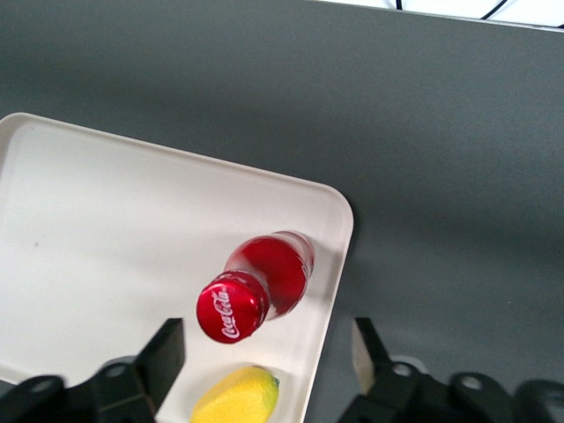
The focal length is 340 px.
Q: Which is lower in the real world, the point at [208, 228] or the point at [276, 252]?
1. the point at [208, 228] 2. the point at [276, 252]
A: 1
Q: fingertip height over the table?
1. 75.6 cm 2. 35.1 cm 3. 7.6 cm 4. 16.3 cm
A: 4
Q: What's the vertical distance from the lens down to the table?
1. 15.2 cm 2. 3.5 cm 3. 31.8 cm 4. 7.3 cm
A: 3
